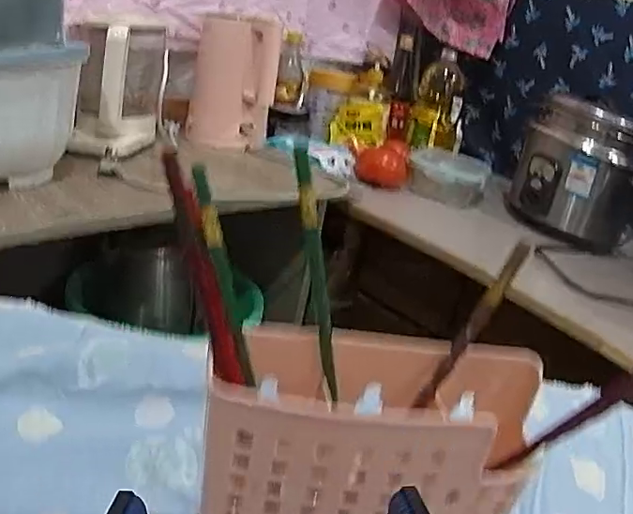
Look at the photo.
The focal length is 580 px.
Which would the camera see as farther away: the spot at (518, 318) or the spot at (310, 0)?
the spot at (310, 0)
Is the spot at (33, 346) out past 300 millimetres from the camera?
yes
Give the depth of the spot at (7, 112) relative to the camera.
about 602 millimetres
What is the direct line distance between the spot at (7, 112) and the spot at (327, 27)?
about 875 millimetres
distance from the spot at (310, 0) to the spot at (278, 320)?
about 724 millimetres
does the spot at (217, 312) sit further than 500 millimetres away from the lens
no
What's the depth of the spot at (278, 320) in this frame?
about 1072 millimetres
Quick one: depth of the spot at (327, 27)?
about 1296 millimetres
